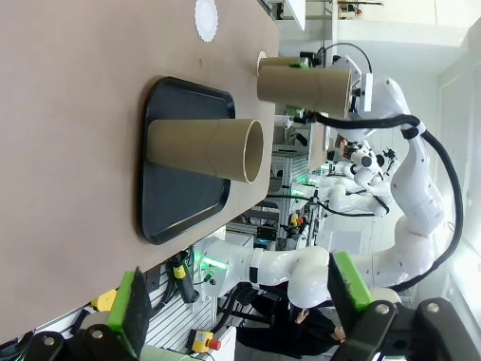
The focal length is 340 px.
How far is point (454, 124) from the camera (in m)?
3.761
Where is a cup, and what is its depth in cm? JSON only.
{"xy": [224, 148], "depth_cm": 42.7}
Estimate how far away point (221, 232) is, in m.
1.162
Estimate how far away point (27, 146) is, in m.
0.296
